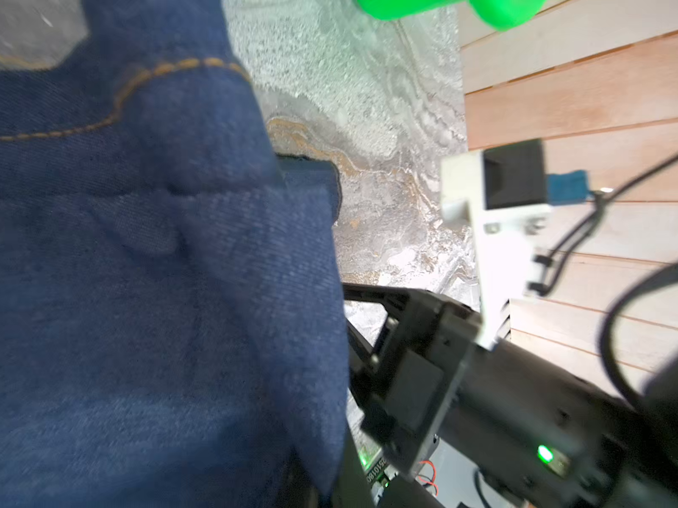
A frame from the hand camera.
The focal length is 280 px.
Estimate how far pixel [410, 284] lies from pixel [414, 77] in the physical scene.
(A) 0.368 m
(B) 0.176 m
B
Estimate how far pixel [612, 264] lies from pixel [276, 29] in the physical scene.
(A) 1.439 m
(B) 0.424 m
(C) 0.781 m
B
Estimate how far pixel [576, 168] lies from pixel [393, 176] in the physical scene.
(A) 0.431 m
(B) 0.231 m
B
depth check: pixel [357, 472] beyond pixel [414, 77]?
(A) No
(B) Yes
A
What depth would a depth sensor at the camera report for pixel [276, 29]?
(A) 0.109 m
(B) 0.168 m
B
